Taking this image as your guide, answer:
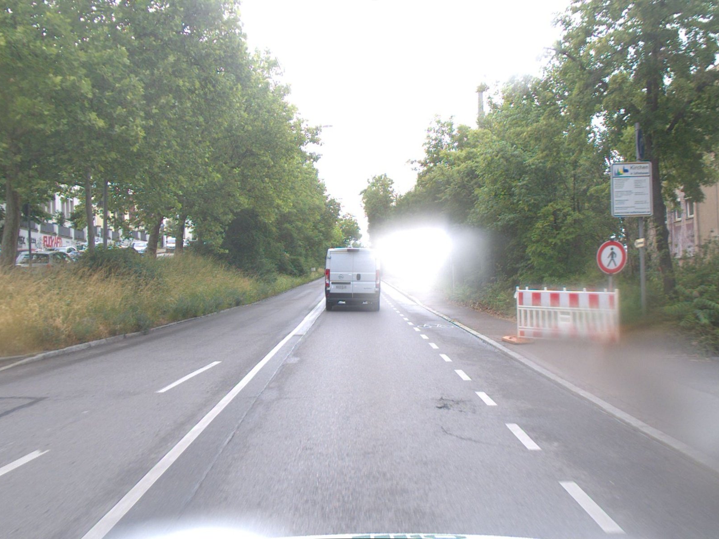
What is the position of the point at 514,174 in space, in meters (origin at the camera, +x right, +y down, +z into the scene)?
(5.21, -3.04, 24.29)

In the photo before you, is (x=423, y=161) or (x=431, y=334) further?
(x=423, y=161)

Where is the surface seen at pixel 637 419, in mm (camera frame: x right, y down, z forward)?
(2779, 1432, 7222)

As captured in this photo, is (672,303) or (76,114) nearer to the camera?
(672,303)

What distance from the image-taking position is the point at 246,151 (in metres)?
36.5

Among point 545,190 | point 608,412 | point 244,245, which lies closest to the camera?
point 608,412

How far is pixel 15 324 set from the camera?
44.0ft

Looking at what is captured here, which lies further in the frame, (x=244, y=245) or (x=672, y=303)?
(x=244, y=245)

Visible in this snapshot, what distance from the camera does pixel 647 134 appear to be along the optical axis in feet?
46.3

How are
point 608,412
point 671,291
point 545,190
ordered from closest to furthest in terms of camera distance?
1. point 608,412
2. point 671,291
3. point 545,190

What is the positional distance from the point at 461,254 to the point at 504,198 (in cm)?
1081

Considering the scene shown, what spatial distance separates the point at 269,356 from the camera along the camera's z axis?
12506 millimetres

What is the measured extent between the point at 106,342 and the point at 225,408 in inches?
345

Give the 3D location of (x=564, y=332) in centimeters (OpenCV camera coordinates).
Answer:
(396, 115, 1395)

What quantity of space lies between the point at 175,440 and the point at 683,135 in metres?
11.9

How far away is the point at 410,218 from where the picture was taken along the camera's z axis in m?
59.3

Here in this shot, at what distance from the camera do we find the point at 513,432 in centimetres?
681

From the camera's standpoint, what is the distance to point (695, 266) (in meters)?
14.2

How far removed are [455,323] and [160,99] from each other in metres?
9.17

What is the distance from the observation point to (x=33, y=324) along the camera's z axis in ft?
44.6

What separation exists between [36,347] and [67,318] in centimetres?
142

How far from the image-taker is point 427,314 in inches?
938

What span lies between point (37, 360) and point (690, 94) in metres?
12.5
